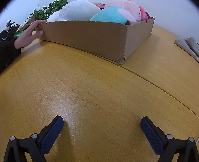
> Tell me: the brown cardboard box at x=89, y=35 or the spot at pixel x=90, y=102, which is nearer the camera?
spot at pixel x=90, y=102
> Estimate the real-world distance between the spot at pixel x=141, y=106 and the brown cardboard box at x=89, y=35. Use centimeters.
16.4
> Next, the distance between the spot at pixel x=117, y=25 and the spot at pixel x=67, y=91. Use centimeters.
13.2
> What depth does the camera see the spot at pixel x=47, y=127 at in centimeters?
7.3
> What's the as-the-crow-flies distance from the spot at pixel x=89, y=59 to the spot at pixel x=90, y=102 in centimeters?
10.5
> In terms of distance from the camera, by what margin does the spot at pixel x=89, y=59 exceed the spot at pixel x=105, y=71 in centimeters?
2.8
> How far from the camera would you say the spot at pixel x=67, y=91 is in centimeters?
13.8
